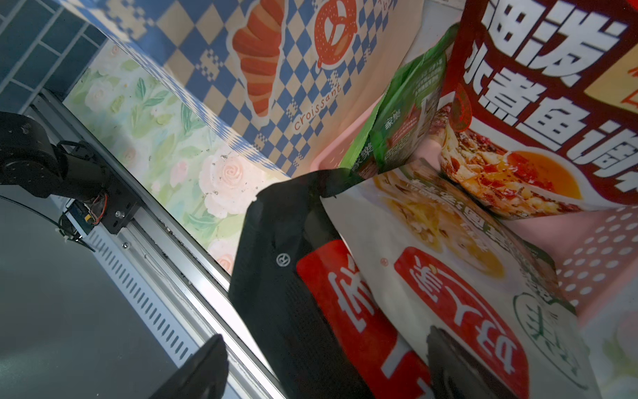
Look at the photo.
How far away from the viewer does the spot at (571, 146) sit (centimeters)?
=> 16.6 centimeters
the spot at (192, 41) vs the spot at (572, 122), which is further away
=> the spot at (572, 122)
does the spot at (602, 147) sit closer to the lens than the spot at (152, 145) does
Yes or no?
=> yes
